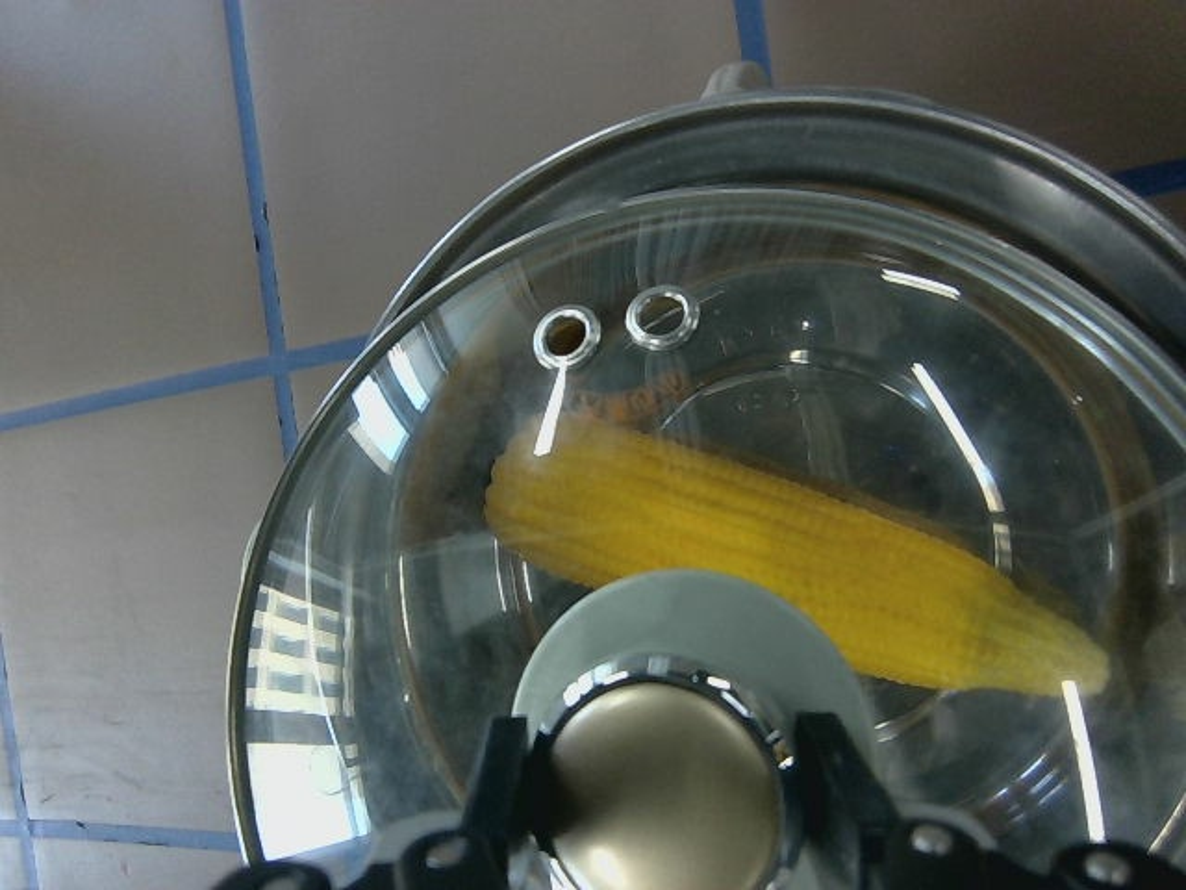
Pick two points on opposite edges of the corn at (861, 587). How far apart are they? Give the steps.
True size ≈ 16.4 cm
Edges: (493, 469), (1107, 666)
Apparent size = √((1107 − 493)² + (666 − 469)²) = 645 px
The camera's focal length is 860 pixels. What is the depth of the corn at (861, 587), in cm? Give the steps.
Distance = focal length × true size / apparent size = 860 × 16.4 / 645 = 21.9 cm
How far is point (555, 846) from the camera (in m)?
0.135
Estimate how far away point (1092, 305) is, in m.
0.179
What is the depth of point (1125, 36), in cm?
27.9
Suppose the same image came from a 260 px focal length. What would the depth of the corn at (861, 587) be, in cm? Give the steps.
Distance = focal length × true size / apparent size = 260 × 16.4 / 645 = 6.6 cm
